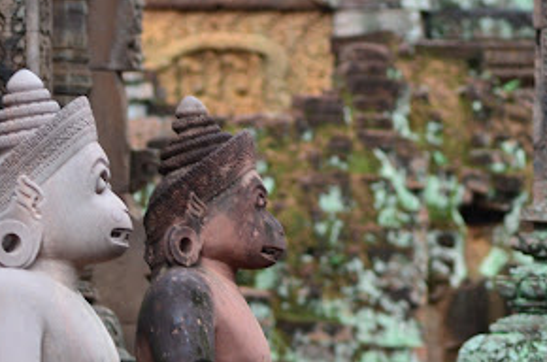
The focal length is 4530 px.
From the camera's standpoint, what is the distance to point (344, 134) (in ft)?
137

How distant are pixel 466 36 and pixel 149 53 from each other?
379 centimetres

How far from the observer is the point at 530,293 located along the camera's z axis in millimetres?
22131

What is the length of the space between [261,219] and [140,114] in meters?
31.3

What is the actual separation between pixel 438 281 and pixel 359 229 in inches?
33.7

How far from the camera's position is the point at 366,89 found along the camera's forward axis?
43.4 m

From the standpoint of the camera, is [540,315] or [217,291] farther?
[540,315]

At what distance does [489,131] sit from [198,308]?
28103 millimetres

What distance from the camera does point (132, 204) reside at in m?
30.9

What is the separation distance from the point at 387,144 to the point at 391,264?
1869mm

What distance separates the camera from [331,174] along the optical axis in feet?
135

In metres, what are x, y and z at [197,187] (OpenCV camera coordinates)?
(-0.25, 0.02, 14.88)

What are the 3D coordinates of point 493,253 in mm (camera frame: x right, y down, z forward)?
(2037, 673, 41964)

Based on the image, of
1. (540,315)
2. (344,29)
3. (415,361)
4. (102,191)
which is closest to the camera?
(102,191)

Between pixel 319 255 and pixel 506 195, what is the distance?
7.59ft

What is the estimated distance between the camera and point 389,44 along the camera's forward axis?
149 ft

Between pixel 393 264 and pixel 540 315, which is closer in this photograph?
pixel 540 315

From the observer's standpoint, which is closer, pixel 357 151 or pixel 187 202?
pixel 187 202

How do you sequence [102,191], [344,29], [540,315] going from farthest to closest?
1. [344,29]
2. [540,315]
3. [102,191]

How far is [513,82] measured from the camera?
4354 centimetres

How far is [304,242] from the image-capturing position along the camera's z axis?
40.6 metres

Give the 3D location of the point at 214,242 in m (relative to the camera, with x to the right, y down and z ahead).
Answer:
(-0.19, 0.20, 14.81)

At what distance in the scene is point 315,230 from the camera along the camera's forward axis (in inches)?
1599
